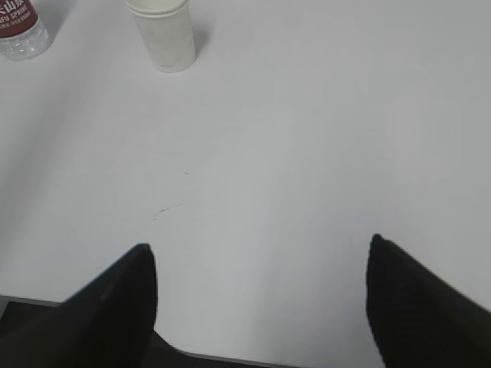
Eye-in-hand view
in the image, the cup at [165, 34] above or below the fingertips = above
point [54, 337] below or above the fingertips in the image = below
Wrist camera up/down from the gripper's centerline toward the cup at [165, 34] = up
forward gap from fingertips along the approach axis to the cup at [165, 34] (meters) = 0.368
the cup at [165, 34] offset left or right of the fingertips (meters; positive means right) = -0.096
